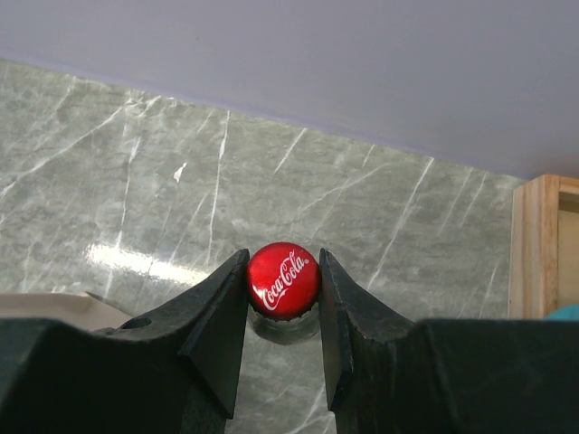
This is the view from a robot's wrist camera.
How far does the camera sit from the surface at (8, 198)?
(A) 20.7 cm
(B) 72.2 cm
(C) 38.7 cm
C
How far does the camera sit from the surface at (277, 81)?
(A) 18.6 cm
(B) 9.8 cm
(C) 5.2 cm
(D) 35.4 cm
D
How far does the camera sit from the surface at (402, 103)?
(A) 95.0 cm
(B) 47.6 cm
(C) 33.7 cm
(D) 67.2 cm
C
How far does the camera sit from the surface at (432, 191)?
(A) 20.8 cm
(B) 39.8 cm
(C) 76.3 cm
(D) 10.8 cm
B
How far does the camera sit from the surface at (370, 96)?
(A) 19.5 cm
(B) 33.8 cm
B
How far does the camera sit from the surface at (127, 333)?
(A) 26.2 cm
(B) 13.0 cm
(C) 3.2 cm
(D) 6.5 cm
D
